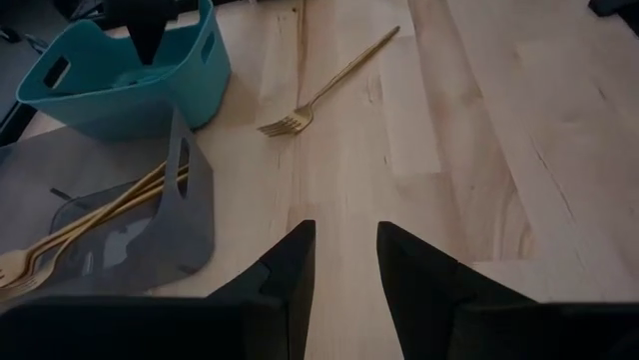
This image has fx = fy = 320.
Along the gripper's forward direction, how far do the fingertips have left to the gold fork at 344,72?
Roughly 0.280 m ahead of the tips.
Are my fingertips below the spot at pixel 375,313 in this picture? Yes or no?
No.
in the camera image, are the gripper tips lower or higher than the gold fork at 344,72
In the camera image, the gripper tips appear lower than the gold fork at 344,72.
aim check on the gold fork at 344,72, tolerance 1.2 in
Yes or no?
No.
